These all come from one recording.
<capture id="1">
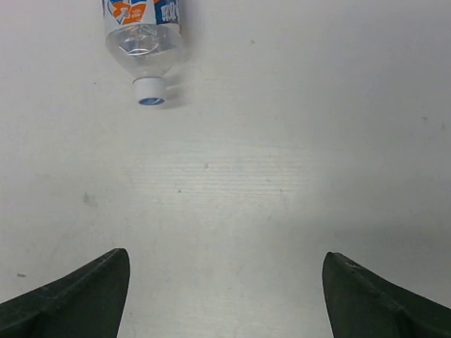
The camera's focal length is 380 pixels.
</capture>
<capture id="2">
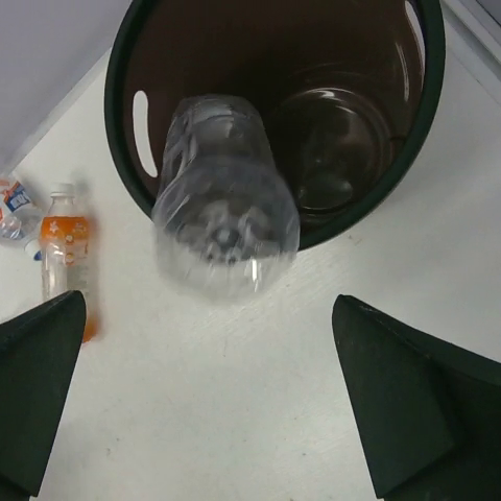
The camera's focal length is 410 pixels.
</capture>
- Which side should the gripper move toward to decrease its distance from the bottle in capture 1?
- Left.
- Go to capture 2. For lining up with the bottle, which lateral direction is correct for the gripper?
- Left.
